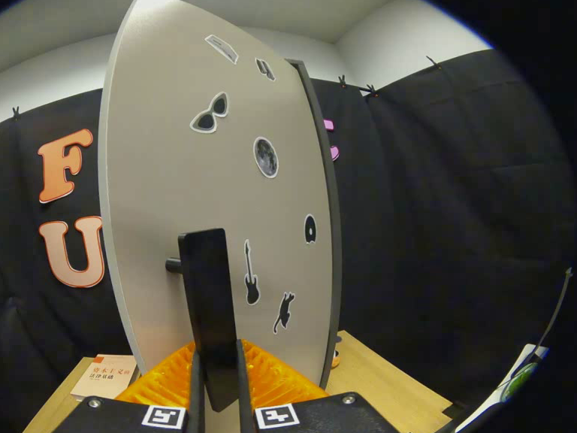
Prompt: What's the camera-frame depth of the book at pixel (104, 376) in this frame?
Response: 0.359 metres.

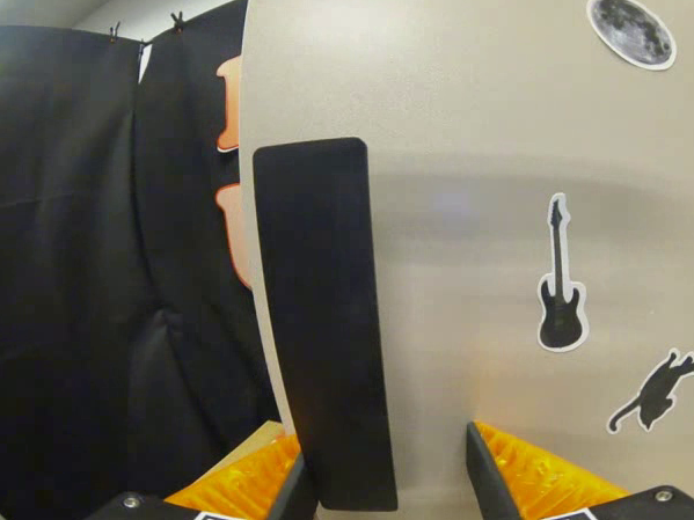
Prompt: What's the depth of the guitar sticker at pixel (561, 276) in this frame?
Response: 0.112 metres.

